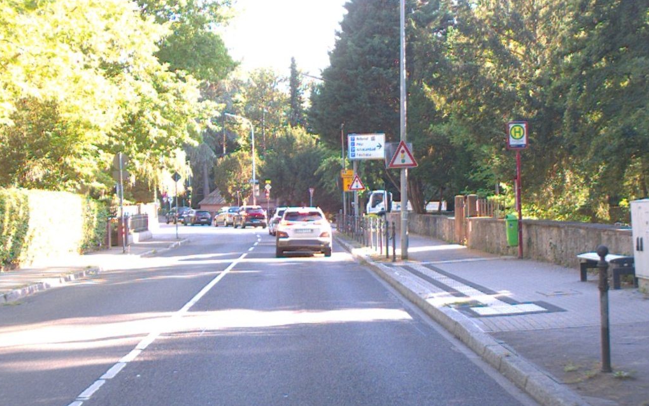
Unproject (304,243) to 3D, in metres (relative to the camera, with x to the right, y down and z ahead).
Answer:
(-0.65, 1.25, 33.10)

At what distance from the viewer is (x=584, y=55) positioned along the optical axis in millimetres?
23348

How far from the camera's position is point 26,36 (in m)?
25.6

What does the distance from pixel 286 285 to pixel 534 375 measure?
41.3ft

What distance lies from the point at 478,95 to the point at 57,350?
21.2 m

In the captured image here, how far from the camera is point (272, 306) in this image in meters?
16.9

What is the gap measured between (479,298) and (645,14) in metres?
11.2

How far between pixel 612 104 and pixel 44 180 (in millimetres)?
22555

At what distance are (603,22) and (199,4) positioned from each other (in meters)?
35.5

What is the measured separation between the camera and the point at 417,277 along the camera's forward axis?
21097 mm

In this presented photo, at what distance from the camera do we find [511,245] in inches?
957

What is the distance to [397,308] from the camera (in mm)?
16554

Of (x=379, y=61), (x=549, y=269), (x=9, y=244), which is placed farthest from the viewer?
(x=379, y=61)

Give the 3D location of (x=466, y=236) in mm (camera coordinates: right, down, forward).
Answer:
(4969, 1107, 35922)

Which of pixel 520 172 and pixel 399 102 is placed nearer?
pixel 520 172

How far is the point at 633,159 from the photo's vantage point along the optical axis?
2258 cm

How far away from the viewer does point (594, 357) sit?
9904 mm

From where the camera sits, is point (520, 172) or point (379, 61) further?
point (379, 61)

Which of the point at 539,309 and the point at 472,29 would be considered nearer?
the point at 539,309

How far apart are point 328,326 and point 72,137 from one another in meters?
25.8

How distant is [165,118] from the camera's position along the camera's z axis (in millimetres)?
49758

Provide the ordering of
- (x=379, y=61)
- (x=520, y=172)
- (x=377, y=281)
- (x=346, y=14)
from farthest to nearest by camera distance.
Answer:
(x=346, y=14), (x=379, y=61), (x=520, y=172), (x=377, y=281)

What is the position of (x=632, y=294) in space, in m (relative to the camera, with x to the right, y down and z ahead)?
(4.41, 1.25, 14.73)
